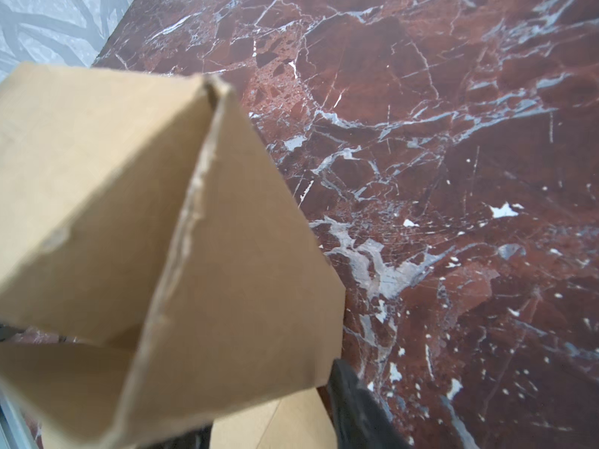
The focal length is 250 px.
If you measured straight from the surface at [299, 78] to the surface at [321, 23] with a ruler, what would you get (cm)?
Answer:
Roughly 7.2 centimetres
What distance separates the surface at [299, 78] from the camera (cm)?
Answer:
Roughly 26.5 centimetres
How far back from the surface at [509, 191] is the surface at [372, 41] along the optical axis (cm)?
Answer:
Roughly 8.0 centimetres
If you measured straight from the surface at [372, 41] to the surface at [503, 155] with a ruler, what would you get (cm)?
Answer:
Roughly 15.3 centimetres
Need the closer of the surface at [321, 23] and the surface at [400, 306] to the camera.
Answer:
The surface at [400, 306]
